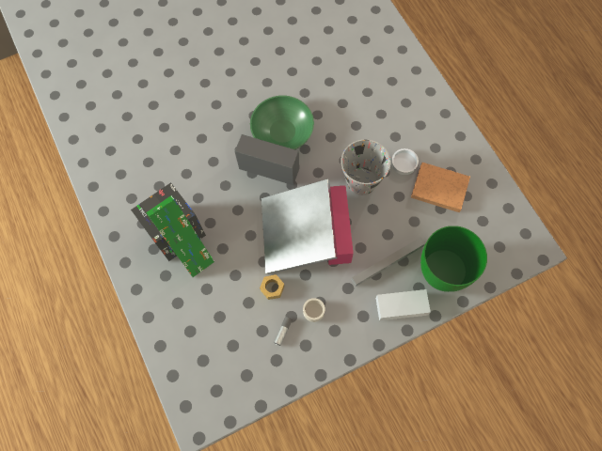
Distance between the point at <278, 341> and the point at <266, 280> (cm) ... 11.1 centimeters
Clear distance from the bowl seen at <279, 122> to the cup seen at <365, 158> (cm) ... 9.1 centimeters
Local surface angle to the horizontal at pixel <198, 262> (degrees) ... 69 degrees
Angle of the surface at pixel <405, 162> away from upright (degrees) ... 90 degrees
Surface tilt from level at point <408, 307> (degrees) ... 0 degrees
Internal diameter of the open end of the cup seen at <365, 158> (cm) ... 8.5 centimeters
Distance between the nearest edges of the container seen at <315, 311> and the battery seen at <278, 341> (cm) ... 2.3 centimeters
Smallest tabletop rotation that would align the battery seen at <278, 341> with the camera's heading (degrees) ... 26 degrees
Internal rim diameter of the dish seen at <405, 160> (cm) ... 4.5 centimeters
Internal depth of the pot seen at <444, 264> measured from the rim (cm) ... 9.1 centimeters
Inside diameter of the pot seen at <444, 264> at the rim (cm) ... 10.3 centimeters
